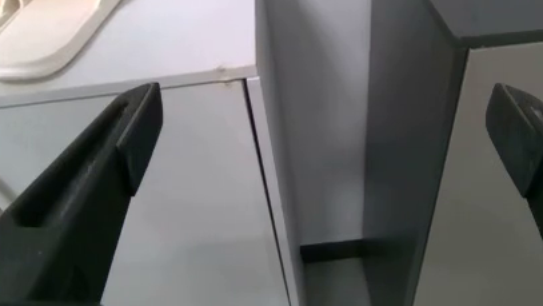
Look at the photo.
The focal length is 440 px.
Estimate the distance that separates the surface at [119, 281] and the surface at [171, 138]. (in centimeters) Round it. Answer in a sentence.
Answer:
From the surface at [119, 281] to the surface at [171, 138] it is 34 centimeters.
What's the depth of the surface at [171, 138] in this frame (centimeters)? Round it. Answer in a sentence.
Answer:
The range from the camera to the surface at [171, 138] is 45 centimeters.
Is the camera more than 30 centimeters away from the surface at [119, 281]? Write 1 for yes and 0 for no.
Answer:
1
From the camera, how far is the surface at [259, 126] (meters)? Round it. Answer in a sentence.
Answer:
In camera coordinates, the surface at [259, 126] has a depth of 0.45 meters.
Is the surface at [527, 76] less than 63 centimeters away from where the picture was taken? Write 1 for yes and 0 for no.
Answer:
1
